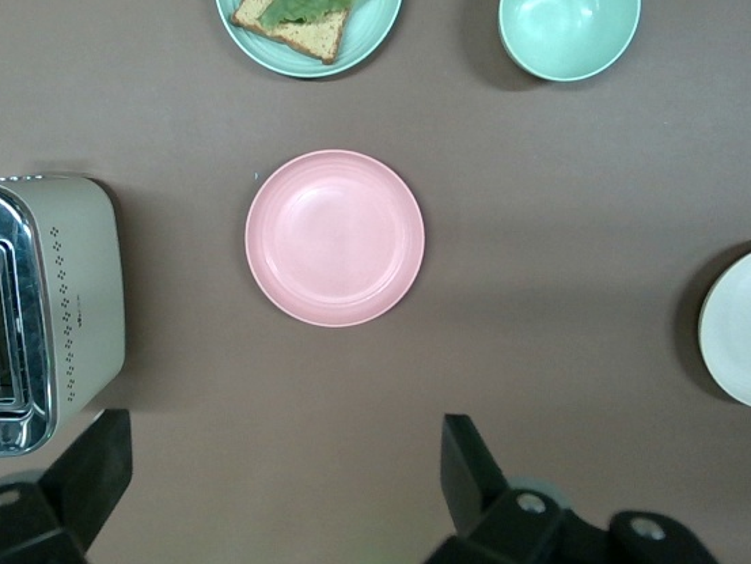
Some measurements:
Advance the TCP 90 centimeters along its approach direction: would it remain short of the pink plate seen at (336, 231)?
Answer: no
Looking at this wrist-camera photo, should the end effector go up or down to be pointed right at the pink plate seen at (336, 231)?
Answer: up
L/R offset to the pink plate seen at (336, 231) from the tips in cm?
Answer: right 2.7 centimeters
